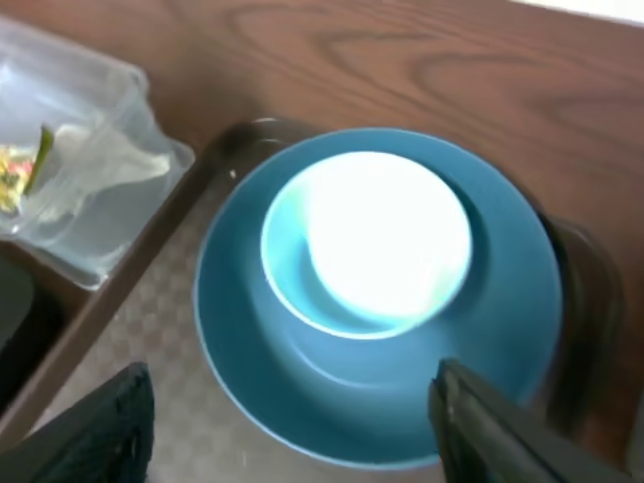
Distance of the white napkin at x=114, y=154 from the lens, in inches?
Estimated at 10.9 inches.
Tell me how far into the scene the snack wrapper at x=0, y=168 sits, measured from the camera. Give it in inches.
Depth: 13.7 inches.
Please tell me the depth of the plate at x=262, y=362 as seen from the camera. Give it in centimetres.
It's roughly 26.8 centimetres from the lens.
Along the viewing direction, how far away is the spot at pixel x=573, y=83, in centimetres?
It's about 35.1 centimetres away.
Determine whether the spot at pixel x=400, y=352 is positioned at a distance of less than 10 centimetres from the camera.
No.
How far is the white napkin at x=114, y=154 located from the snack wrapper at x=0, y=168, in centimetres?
I get 15.5 centimetres.
